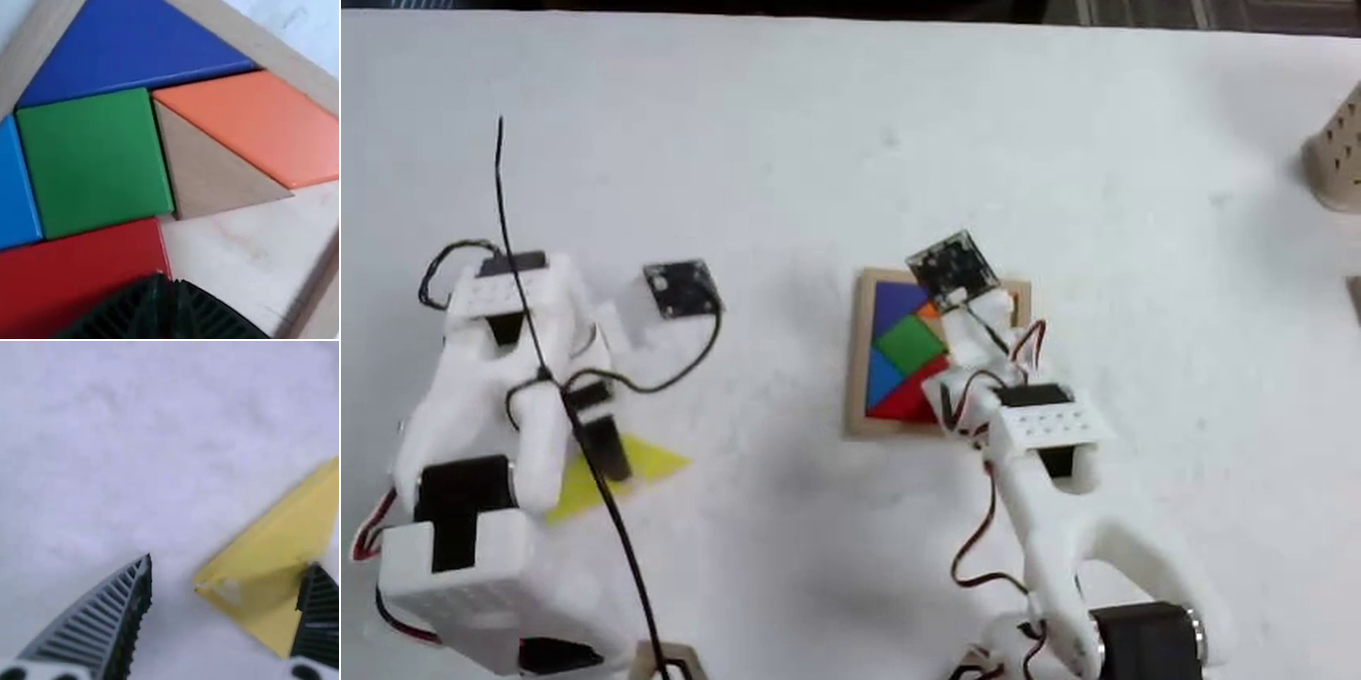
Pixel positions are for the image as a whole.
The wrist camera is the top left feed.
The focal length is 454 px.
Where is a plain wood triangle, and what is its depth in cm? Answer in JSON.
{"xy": [204, 177], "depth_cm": 13.8}
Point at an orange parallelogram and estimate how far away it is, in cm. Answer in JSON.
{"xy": [274, 126], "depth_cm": 14.2}
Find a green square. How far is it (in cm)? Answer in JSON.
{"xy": [93, 158], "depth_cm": 13.4}
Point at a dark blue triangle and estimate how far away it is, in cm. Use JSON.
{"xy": [124, 46], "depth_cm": 13.6}
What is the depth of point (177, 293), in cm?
12.3
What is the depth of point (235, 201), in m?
0.14
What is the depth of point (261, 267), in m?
0.15
